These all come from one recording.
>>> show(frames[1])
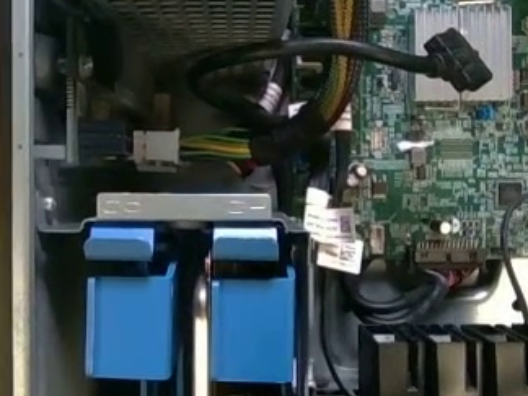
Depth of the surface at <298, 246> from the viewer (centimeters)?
16.5 cm
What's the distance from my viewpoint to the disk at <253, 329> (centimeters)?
16.4 cm
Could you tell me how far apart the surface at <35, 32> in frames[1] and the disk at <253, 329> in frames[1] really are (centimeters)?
9.1 cm
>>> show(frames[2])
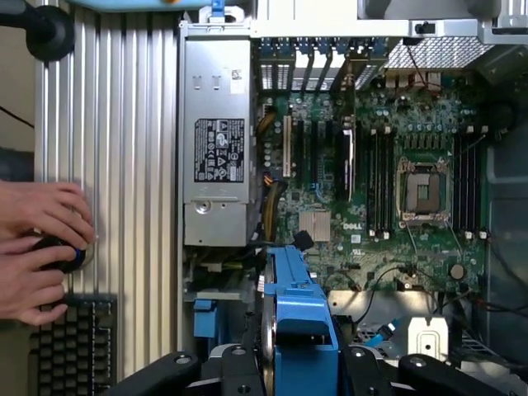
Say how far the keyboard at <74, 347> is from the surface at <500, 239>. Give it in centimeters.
62.1 cm
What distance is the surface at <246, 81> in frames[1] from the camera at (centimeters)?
29.8 cm
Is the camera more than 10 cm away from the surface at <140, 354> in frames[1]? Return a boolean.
True
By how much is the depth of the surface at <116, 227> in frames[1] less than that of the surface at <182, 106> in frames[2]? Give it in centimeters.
16.6 cm
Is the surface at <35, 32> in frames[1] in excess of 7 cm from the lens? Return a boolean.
True
